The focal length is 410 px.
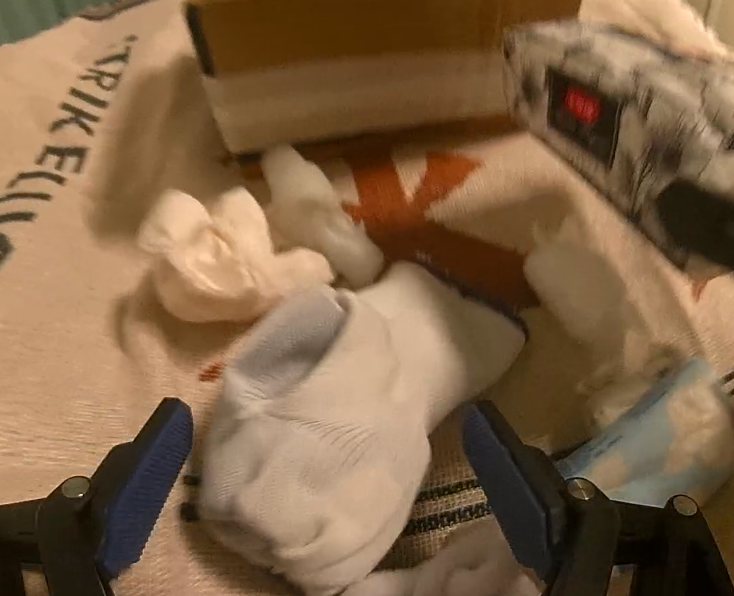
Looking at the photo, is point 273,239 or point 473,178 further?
point 473,178

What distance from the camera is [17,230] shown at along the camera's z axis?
0.515ft

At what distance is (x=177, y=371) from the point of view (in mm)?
157

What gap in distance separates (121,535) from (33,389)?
0.300ft

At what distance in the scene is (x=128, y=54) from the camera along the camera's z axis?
0.310 m

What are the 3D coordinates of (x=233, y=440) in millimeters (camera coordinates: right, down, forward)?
(-34, 37, 97)

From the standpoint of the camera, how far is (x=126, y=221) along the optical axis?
214mm

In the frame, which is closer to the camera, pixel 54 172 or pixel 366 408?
pixel 366 408

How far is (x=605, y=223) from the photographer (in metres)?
0.191

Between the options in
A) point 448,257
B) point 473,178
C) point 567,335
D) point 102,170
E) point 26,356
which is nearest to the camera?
point 26,356

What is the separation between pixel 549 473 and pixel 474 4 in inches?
7.98

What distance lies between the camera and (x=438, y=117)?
21.9 cm

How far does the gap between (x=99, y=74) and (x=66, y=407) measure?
0.351m

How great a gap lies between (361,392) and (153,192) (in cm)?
20.3

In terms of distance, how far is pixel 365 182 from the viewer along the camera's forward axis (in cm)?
21.3

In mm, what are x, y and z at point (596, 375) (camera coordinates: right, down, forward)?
(97, 32, 150)

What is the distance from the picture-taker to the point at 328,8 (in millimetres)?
147

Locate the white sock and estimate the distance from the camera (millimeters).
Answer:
(336, 420), 99 millimeters
